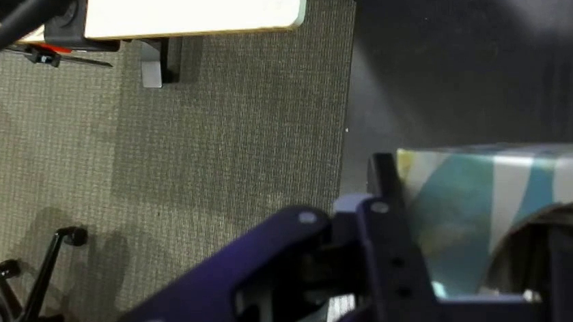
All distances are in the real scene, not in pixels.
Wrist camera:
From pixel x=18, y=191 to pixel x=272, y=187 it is 1.2 m.
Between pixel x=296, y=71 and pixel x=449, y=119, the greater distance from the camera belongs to pixel x=296, y=71.
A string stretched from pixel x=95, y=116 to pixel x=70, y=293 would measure 0.6 m.
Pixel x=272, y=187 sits 1.4 m from the camera.
